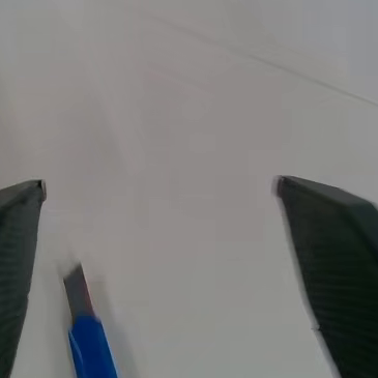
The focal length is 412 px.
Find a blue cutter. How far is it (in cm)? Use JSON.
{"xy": [88, 350], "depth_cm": 13.4}
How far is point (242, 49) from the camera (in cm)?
21.7
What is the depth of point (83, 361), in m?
0.13
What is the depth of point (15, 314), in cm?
7.5
